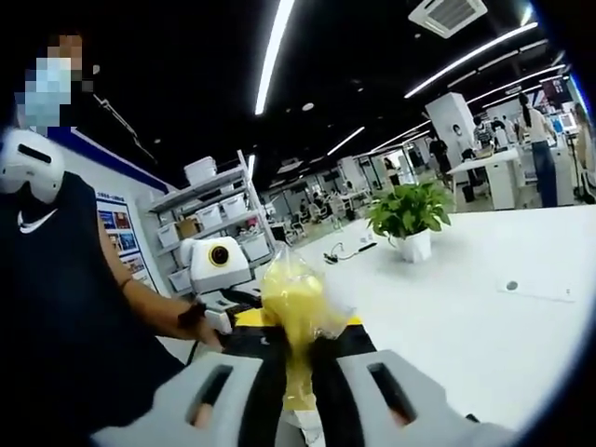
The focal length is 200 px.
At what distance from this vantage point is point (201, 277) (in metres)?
0.202

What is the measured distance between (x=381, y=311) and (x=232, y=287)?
48.6 centimetres

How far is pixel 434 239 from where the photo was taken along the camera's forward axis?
30.44 inches

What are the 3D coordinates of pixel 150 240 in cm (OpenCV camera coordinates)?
(-197.8, 26.9, 205.3)

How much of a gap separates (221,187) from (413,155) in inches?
198.95

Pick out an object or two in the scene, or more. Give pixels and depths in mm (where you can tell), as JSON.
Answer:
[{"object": "bag", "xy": [296, 307]}, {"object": "potted plant", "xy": [410, 219], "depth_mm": 584}, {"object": "table", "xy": [484, 317]}]

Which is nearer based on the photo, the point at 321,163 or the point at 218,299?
the point at 218,299

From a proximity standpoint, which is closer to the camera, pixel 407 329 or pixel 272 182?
pixel 407 329

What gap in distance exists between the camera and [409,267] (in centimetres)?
67.2

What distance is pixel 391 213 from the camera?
0.663 m

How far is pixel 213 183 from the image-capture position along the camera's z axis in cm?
228.7

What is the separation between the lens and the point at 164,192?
3.084m

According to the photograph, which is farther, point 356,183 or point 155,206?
point 356,183

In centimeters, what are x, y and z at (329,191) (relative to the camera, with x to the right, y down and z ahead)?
(89.1, -87.2, 579.0)

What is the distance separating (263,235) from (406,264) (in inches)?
63.00

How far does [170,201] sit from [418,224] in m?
2.628

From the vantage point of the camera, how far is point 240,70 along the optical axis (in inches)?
70.26

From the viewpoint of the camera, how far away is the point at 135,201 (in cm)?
196.8
